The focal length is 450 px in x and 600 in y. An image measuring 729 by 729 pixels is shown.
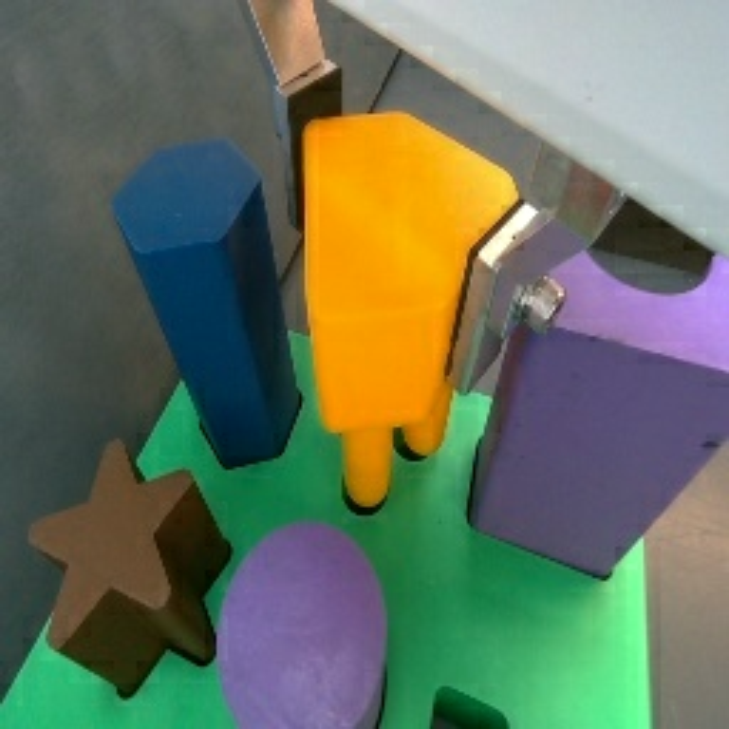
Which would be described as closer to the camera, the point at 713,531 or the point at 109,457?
the point at 109,457

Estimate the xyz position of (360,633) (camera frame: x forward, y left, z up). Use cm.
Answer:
(12.7, -0.1, -5.7)

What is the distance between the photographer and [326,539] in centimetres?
14.2

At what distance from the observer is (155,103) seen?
0.287 m

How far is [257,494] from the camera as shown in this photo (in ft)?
0.677

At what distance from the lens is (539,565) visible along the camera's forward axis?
0.186m

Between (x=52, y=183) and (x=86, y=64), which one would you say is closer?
(x=52, y=183)

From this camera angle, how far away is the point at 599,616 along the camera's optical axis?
0.175 meters

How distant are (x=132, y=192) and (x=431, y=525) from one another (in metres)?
0.153

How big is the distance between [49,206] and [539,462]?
0.842 ft

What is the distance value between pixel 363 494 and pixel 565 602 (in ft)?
0.288

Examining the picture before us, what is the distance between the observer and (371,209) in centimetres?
12.5

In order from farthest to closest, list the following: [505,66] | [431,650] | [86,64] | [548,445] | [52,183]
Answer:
[86,64] → [52,183] → [431,650] → [548,445] → [505,66]

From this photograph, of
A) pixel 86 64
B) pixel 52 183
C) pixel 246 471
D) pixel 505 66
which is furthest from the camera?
pixel 86 64

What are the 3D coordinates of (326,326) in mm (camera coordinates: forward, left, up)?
(110, 7, 8)

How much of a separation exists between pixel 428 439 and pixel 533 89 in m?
0.129

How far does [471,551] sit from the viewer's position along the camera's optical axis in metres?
0.190

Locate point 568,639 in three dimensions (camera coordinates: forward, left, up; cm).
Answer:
(17.2, -8.2, -7.9)

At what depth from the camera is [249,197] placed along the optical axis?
0.148 m

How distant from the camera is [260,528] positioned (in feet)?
0.649

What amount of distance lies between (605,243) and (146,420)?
0.344 meters

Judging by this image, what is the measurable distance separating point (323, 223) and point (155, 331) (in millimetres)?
180

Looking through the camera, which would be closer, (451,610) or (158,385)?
(451,610)
